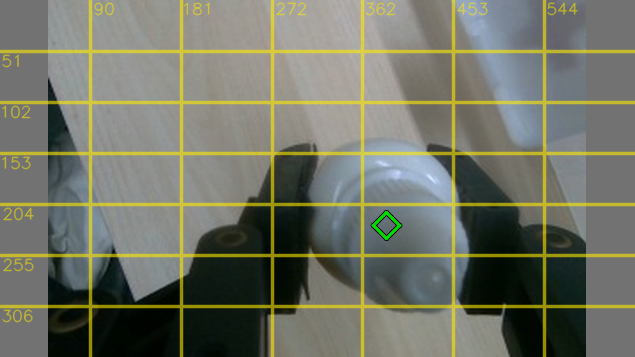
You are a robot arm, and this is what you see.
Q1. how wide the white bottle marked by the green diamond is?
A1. Somewhere near 1.2 inches.

